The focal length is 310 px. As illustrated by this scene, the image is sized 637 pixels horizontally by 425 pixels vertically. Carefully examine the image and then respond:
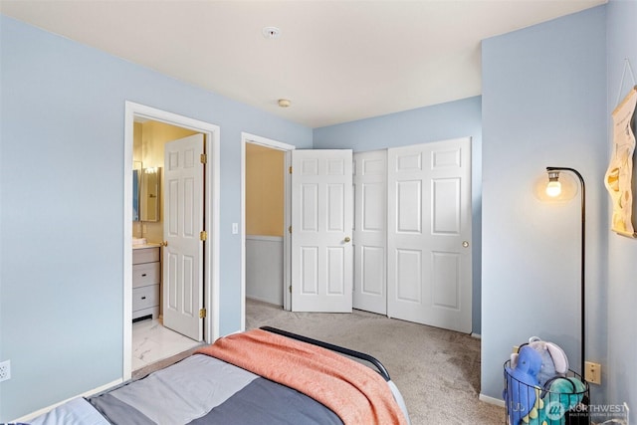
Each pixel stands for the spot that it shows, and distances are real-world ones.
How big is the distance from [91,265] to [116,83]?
132 centimetres

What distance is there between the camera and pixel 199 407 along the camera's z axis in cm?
116

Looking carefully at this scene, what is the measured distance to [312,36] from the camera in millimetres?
2025

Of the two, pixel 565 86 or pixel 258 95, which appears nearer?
pixel 565 86

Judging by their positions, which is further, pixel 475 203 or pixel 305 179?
pixel 305 179

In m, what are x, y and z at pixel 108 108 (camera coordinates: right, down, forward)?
(-1.50, -0.74, 2.24)

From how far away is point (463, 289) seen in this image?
326 centimetres

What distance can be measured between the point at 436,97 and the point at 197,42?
223 cm

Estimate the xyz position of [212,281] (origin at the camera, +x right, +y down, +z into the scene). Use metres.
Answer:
(-1.01, 0.66, 2.99)

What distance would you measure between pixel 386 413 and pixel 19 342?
83.7 inches

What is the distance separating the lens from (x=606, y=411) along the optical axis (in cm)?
162

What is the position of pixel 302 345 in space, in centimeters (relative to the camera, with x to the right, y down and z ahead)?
(-8, 69, 161)

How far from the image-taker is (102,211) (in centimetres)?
220

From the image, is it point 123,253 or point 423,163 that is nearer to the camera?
point 123,253

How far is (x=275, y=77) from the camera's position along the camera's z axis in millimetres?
2648

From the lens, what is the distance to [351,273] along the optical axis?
389 cm

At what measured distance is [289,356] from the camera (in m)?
1.51

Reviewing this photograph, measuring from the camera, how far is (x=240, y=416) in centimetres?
110

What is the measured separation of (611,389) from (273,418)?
5.69 ft

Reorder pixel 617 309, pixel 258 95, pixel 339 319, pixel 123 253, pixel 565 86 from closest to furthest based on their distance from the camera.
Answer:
pixel 617 309 → pixel 565 86 → pixel 123 253 → pixel 258 95 → pixel 339 319

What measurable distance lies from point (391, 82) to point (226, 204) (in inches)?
75.7

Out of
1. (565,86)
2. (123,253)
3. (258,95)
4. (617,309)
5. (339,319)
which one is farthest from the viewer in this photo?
(339,319)

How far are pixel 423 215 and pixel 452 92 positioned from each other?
1.29 meters
